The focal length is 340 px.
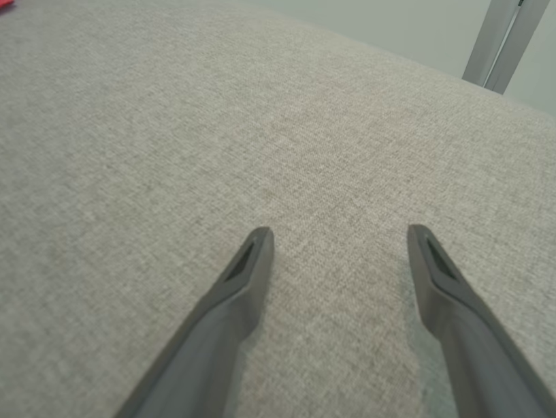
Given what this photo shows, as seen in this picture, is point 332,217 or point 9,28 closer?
point 332,217

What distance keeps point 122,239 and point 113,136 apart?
0.060 m

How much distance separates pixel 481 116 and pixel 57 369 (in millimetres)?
221

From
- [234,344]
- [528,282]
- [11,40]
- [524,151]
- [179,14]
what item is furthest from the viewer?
[179,14]

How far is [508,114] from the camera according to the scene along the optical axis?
0.630 ft

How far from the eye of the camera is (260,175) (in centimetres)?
13.5

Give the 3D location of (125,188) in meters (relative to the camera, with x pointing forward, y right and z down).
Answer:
(0.131, -0.055, -0.007)

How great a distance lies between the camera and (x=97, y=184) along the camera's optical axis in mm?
133

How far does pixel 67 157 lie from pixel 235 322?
10.6 cm

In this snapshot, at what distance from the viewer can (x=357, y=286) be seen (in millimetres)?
102

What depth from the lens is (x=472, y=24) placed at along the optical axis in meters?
0.466

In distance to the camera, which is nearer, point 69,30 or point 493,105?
point 493,105

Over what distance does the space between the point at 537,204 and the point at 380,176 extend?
6.9 cm

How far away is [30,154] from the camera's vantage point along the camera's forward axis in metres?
0.146

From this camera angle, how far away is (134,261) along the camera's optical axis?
10.9 cm

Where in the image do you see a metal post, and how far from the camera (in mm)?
[512, 26], 439 mm

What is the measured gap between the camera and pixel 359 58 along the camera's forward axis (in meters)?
0.233

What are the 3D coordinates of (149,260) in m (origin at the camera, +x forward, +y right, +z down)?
(0.109, -0.039, 0.016)
